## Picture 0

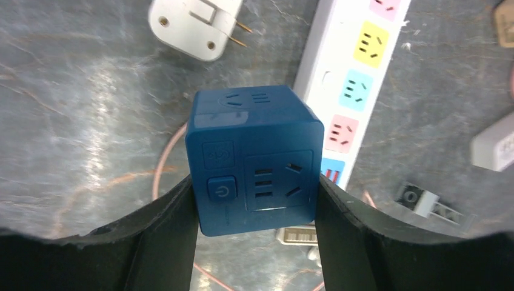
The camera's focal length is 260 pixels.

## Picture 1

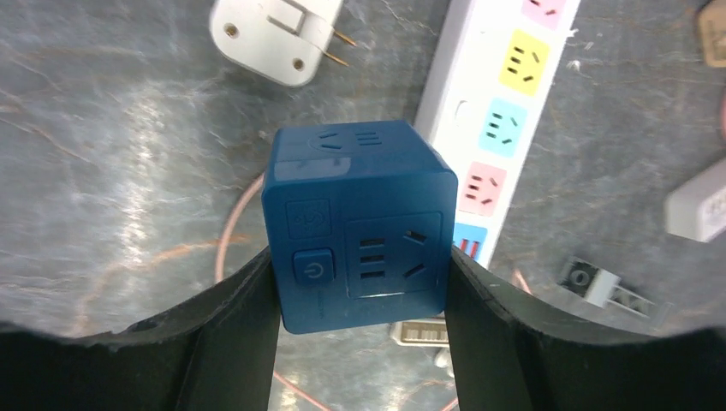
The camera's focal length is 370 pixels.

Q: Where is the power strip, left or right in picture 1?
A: right
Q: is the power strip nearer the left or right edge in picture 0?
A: right
